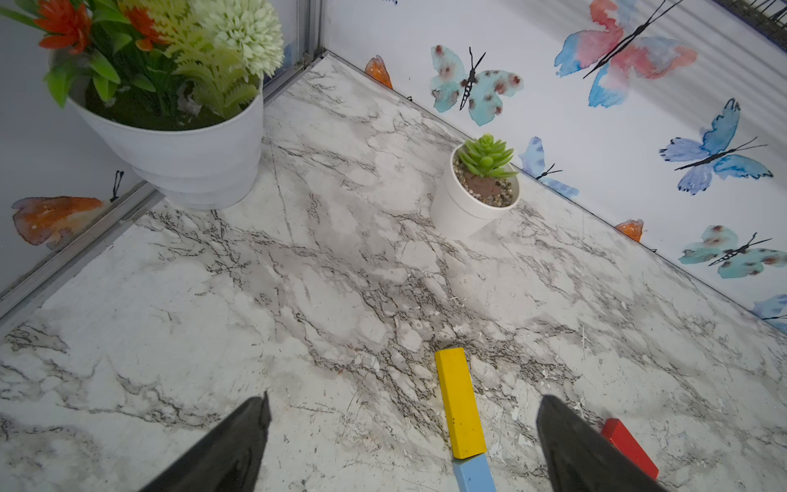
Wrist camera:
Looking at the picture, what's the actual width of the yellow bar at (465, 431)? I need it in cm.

About 3.2 cm, judging by the image.

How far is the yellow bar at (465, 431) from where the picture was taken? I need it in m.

Approximately 0.263 m.

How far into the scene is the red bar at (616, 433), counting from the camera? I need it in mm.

I'd estimate 309 mm.

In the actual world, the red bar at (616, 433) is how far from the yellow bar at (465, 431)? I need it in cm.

roughly 19.0 cm

